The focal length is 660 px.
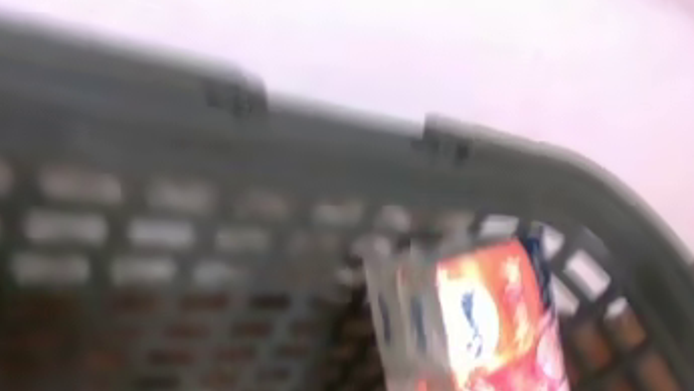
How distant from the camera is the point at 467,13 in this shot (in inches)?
15.11

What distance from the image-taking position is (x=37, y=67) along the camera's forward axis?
0.189 m

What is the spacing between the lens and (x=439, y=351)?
26.9 centimetres

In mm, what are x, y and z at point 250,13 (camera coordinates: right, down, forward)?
(-49, -92, 340)

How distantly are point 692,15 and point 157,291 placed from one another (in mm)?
395

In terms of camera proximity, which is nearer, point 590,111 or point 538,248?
point 538,248

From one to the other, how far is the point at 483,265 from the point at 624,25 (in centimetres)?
24.3

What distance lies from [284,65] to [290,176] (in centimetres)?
13.7

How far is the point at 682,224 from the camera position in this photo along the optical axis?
710mm

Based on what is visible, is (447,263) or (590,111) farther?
(590,111)

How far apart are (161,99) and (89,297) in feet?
0.320

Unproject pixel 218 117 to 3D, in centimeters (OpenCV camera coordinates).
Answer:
(-4.3, -2.6, 22.2)

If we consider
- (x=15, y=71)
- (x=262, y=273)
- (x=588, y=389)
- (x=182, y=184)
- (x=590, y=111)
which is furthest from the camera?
(x=590, y=111)

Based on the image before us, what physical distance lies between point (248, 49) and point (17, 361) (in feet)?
0.628

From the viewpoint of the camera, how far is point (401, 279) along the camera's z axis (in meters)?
0.284

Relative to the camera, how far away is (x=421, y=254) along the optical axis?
28.3 centimetres

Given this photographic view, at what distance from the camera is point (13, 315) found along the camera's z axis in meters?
0.250

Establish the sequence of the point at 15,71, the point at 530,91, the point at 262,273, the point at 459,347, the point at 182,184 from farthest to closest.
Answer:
the point at 530,91, the point at 262,273, the point at 459,347, the point at 182,184, the point at 15,71

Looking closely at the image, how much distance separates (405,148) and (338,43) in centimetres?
12.1

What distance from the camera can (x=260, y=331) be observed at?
0.332 metres

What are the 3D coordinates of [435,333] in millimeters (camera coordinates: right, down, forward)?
(37, 58, 269)

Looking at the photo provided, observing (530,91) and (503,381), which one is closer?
(503,381)

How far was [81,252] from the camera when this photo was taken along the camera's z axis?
0.240 metres
